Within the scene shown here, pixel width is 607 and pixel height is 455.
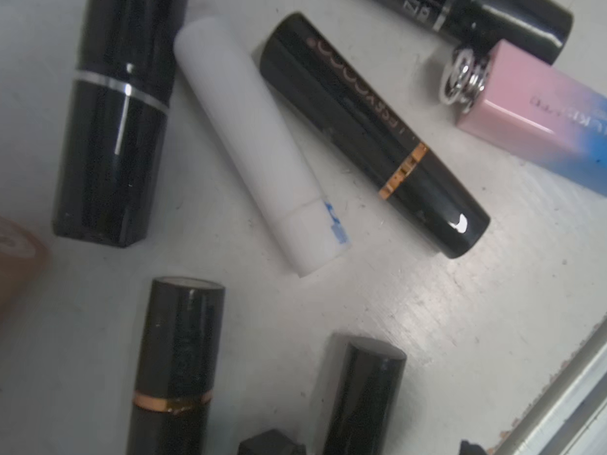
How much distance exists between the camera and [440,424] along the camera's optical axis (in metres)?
0.110

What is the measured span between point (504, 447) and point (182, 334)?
123 millimetres

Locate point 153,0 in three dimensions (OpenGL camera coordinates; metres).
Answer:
(-0.036, 0.053, -0.100)

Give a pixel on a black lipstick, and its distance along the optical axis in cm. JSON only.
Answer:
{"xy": [353, 409], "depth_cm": 9.4}

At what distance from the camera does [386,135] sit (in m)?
0.097

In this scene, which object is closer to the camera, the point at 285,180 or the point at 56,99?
the point at 285,180

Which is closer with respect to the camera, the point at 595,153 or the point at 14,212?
the point at 595,153

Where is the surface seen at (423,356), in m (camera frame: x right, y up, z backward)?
(0.044, -0.045, -0.111)

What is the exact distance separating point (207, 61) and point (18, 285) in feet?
0.254

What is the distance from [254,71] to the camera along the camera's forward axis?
0.337ft

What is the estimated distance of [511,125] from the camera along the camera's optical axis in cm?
9.7

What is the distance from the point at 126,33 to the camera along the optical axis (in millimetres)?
101

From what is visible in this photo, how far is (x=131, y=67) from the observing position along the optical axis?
0.328 ft

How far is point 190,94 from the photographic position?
11.7cm

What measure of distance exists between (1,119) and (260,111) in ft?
0.252

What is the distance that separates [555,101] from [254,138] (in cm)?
9.2

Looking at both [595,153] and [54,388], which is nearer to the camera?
[595,153]

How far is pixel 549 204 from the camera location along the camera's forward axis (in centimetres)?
11.1
